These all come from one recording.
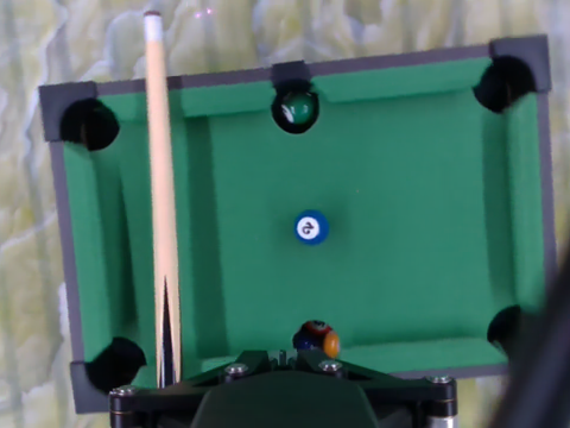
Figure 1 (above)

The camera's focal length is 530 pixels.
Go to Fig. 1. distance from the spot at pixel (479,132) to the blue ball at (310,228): 13.6 cm
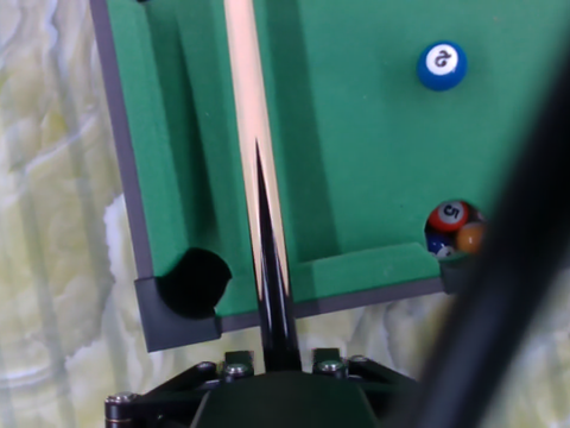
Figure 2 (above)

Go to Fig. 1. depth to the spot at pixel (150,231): 38.6 cm
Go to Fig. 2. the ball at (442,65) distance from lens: 27.1 cm
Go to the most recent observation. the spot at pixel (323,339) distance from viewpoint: 35.0 cm
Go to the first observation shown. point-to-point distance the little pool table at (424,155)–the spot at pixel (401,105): 3.8 cm
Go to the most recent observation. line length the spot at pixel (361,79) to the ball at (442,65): 4.4 cm
